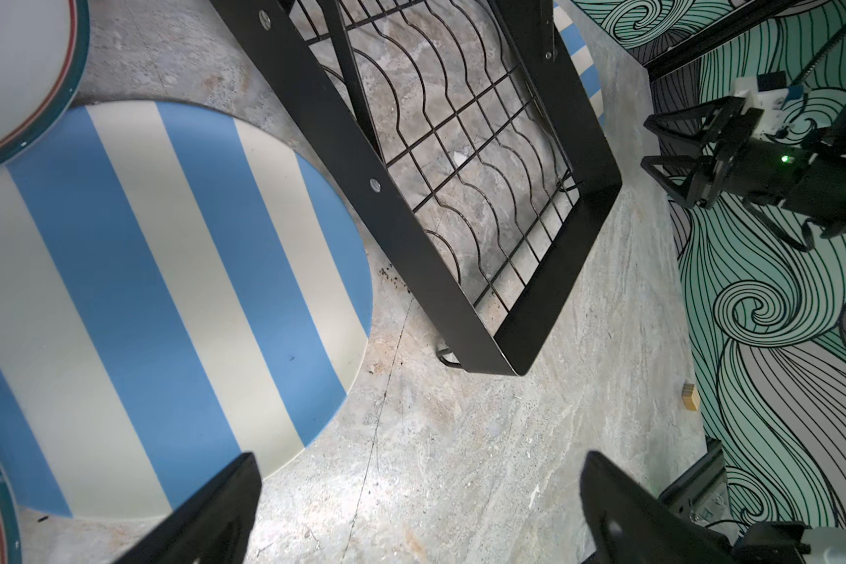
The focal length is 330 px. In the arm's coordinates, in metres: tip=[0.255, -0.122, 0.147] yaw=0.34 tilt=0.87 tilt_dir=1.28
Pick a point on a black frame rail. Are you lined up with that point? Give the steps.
Black frame rail: at (253, 11)
Going straight down, the gripper lands at: (290, 404)
Gap right in the picture ~ -0.044 m
Gap up in the picture ~ 0.193 m
Picture right, in the arm's axes = (cos(yaw), sin(yaw)) = (cos(0.34), sin(0.34)) = (0.943, 0.333)
Picture up, in the arm's axes = (-sin(yaw), cos(yaw)) = (-0.333, 0.943)
Move = gap right * picture right + gap up * picture up = -0.044 * (0.943, 0.333) + 0.193 * (-0.333, 0.943) = (-0.106, 0.167) m
New position = tip + move = (0.255, -0.122) + (-0.106, 0.167) = (0.149, 0.045) m
Distance to move = sqrt((-0.106)**2 + 0.167**2) = 0.198 m
Lined up (within 0.02 m)? 0.198 >= 0.02, so no
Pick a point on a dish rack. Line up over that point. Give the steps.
Dish rack: at (415, 67)
Going straight down, the gripper lands at: (290, 404)
Gap right in the picture ~ 0.078 m
Gap up in the picture ~ 0.246 m
Picture right, in the arm's axes = (cos(yaw), sin(yaw)) = (cos(0.34), sin(0.34)) = (0.943, 0.333)
Picture up, in the arm's axes = (-sin(yaw), cos(yaw)) = (-0.333, 0.943)
Move = gap right * picture right + gap up * picture up = 0.078 * (0.943, 0.333) + 0.246 * (-0.333, 0.943) = (-0.008, 0.258) m
New position = tip + move = (0.255, -0.122) + (-0.008, 0.258) = (0.247, 0.136) m
Distance to move = sqrt((-0.008)**2 + 0.258**2) = 0.258 m
Lined up before moving (within 0.02 m)? 0.258 >= 0.02, so no
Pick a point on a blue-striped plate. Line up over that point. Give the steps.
Blue-striped plate: at (164, 296)
Going straight down, the gripper lands at: (290, 404)
Gap right in the picture ~ -0.068 m
Gap up in the picture ~ 0.057 m
Picture right, in the arm's axes = (cos(yaw), sin(yaw)) = (cos(0.34), sin(0.34)) = (0.943, 0.333)
Picture up, in the arm's axes = (-sin(yaw), cos(yaw)) = (-0.333, 0.943)
Move = gap right * picture right + gap up * picture up = -0.068 * (0.943, 0.333) + 0.057 * (-0.333, 0.943) = (-0.083, 0.031) m
New position = tip + move = (0.255, -0.122) + (-0.083, 0.031) = (0.172, -0.091) m
Distance to move = sqrt((-0.083)**2 + 0.031**2) = 0.089 m
Lined up before moving (within 0.02 m)? 0.089 >= 0.02, so no
